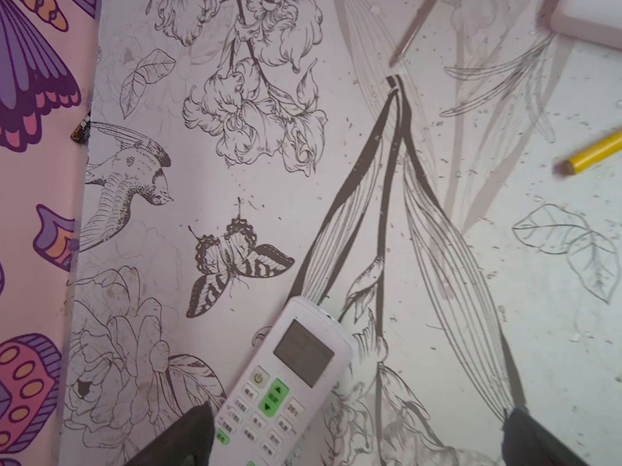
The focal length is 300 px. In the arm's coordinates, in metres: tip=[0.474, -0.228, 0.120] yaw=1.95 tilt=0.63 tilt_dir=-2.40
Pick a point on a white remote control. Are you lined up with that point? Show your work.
White remote control: at (306, 354)
Spot straight below the gripper: (392, 357)
Error right in the image ≈ -0.055 m
Error up in the image ≈ 0.003 m
Image right, in the arm's axes = (cos(yaw), sin(yaw)) = (cos(1.95), sin(1.95)) = (-0.370, 0.929)
Image up, in the arm's axes = (-sin(yaw), cos(yaw)) = (-0.929, -0.370)
Move = error right × image right + error up × image up = -0.055 × (-0.370, 0.929) + 0.003 × (-0.929, -0.370) = (0.018, -0.052) m
New position = tip + move = (0.474, -0.228) + (0.018, -0.052) = (0.492, -0.280) m
Distance to move = √(0.018² + (-0.052)²) = 0.055 m
Lined up (within 0.02 m)? 0.055 ≥ 0.02, so no
